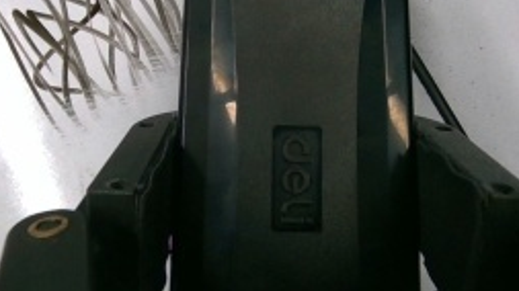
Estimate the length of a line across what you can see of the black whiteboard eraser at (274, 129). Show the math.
Real size ≈ 4.2 cm
Edge pixels: (181, 129), (411, 129)
Size in the image = 411 − 181 = 230 px
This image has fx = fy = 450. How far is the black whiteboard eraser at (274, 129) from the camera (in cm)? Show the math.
Distance from the camera = focal length × real size ÷ size in the image = 450 × 4.2 ÷ 230 = 8.2 cm
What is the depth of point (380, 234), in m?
0.078
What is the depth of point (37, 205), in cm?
11.5
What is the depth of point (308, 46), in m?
0.082
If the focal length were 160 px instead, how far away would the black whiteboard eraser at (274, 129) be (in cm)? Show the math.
Distance from the camera = focal length × real size ÷ size in the image = 160 × 4.2 ÷ 230 = 2.9 cm
